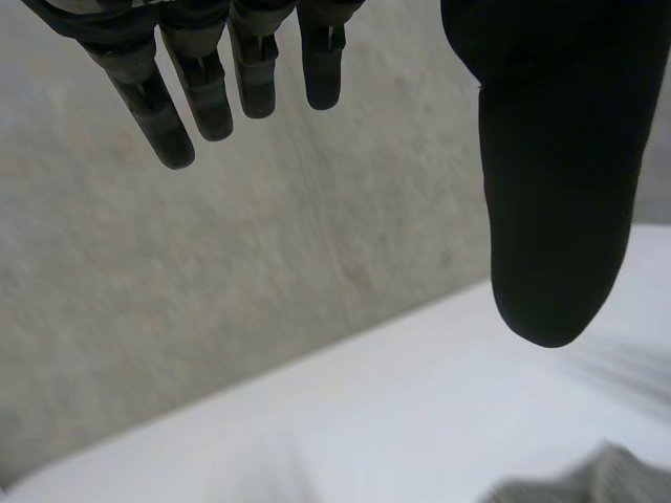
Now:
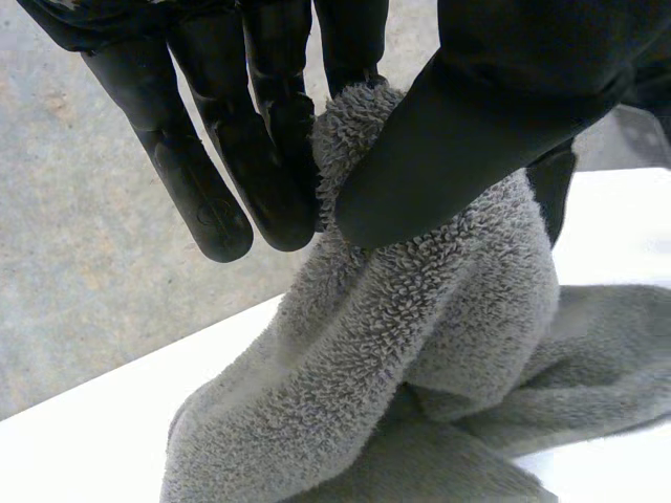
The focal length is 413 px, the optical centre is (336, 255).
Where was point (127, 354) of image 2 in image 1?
[175, 402]
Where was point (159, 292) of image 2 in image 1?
[212, 339]
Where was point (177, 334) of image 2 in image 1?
[227, 383]
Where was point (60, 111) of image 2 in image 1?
[126, 151]
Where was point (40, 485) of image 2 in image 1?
out of view
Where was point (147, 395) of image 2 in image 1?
[199, 461]
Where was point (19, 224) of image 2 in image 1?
[80, 266]
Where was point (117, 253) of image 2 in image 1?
[173, 295]
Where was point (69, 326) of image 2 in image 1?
[120, 370]
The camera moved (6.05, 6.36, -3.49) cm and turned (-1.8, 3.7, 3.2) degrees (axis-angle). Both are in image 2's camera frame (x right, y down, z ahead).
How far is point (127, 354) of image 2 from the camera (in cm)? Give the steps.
In image 1: (175, 402)
Lens distortion: small
Corrected for the turn = (175, 402) rotated by (1.8, -3.7, -3.2) degrees = (154, 401)
Parallax in y = 401 - 354 = 47 px
Pixels from centre = 401 - 255 = 146 px
Depth = (focal length * move down - pixels from centre * move ahead) / parallax = (413 * 6.36 - 146 * (-3.49)) / 47 = (2626.68 - (-509.54)) / 47 = 3136.22 / 47 = 66.7 cm
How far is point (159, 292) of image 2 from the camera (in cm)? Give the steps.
In image 1: (212, 339)
Lens distortion: small
Corrected for the turn = (212, 339) rotated by (1.8, -3.7, -3.2) degrees = (188, 335)
Parallax in y = 335 - 292 = 43 px
Pixels from centre = 335 - 255 = 80 px
Depth = (focal length * move down - pixels from centre * move ahead) / parallax = (413 * 6.36 - 80 * (-3.49)) / 43 = (2626.68 - (-279.2)) / 43 = 2905.88 / 43 = 67.6 cm
